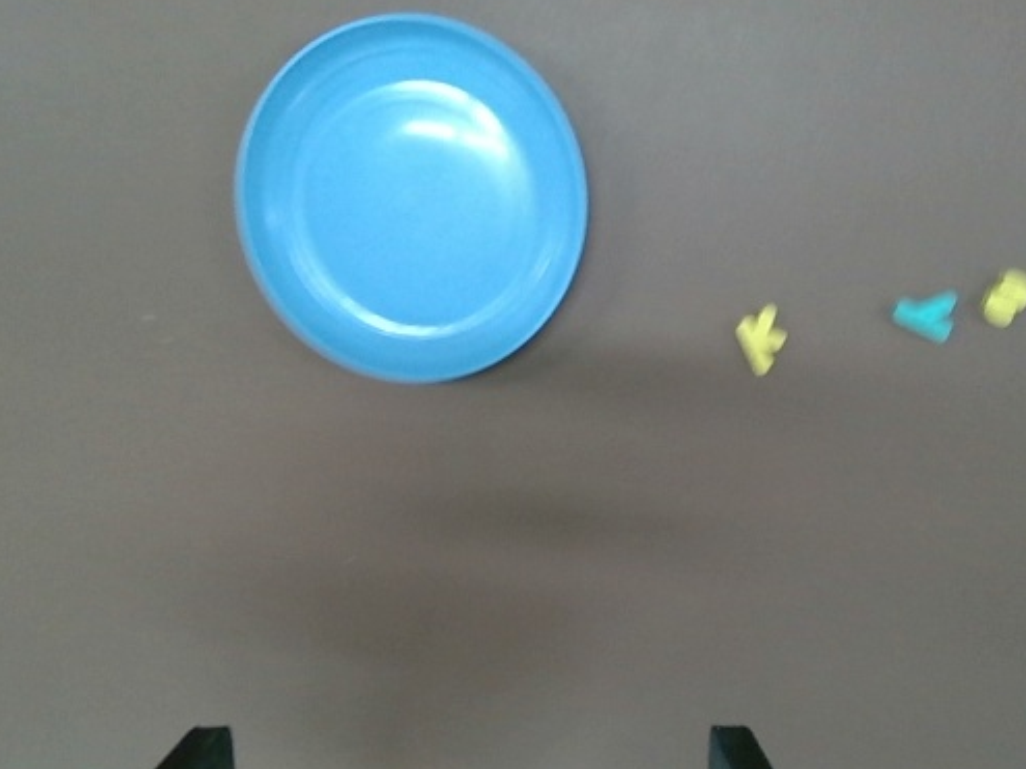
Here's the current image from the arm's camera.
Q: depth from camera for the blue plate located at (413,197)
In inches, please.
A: 18.2 inches from the camera.
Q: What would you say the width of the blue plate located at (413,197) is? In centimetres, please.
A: I'd put it at 19.9 centimetres.
